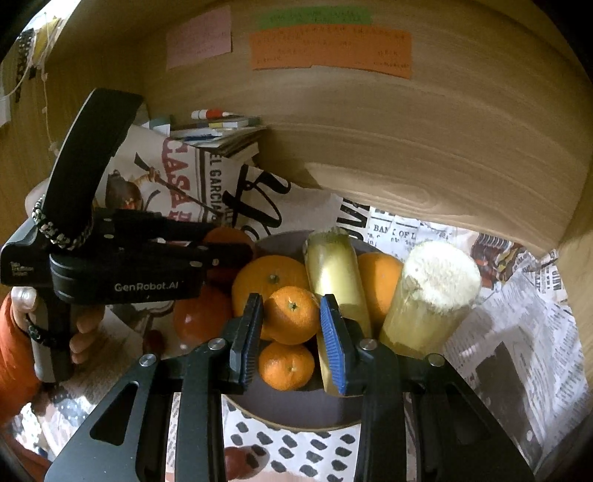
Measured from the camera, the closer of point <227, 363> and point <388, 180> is point <227, 363>.
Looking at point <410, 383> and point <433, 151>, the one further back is point <433, 151>.
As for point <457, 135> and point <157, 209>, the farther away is point <157, 209>.
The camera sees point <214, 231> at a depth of 19.1 cm.
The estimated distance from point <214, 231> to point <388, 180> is 22.3 cm.
